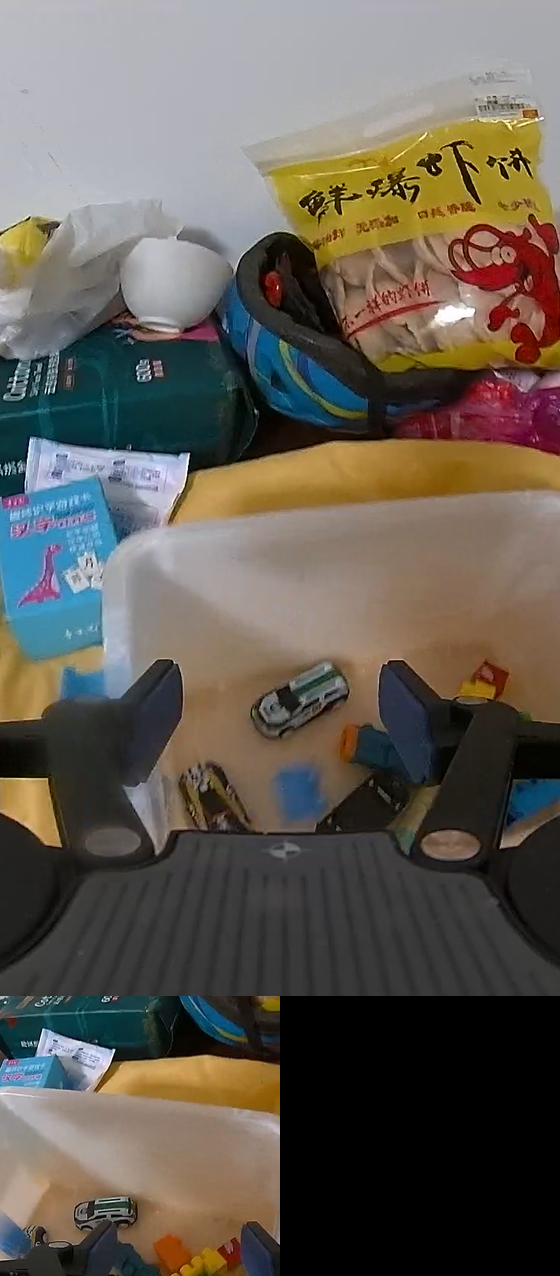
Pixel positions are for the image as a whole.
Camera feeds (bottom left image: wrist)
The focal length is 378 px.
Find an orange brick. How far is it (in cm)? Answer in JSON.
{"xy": [171, 1250], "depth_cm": 32.5}
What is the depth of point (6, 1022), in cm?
48.8
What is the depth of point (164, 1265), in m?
0.324
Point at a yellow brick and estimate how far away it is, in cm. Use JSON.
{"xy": [196, 1267], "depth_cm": 30.3}
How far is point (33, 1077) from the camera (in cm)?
41.5
